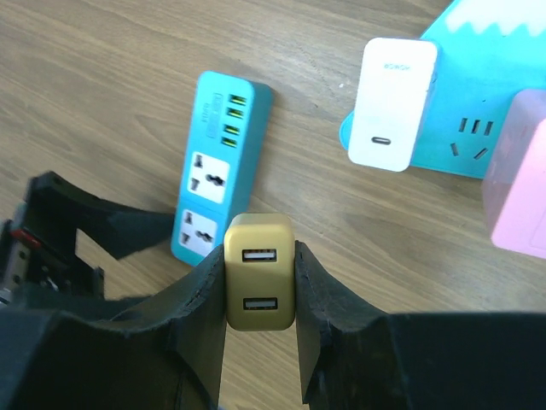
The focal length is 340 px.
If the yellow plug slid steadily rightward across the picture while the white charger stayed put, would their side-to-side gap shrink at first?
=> Yes
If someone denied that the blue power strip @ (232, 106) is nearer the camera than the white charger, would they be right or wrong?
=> Right
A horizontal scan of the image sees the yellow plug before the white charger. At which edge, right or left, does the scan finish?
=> Right
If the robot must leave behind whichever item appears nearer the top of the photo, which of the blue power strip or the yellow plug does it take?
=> The yellow plug
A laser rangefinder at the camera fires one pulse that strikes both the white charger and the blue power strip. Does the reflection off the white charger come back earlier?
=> Yes
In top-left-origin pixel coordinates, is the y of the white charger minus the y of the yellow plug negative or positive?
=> Negative
